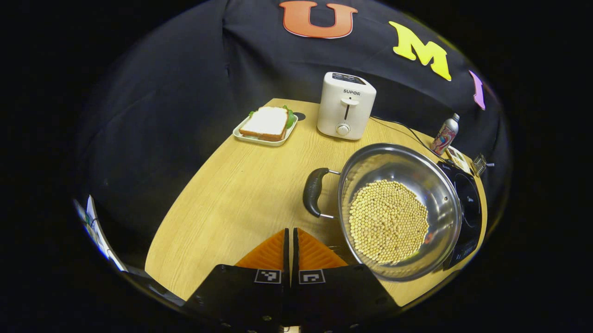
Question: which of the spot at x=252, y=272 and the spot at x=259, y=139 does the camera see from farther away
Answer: The spot at x=259, y=139 is deeper.

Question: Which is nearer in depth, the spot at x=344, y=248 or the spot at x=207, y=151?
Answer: The closer one is the spot at x=344, y=248.

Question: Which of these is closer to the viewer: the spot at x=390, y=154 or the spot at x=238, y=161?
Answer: Closer: the spot at x=390, y=154

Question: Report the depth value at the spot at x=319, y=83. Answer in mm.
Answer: The camera is 479 mm from the spot at x=319, y=83.

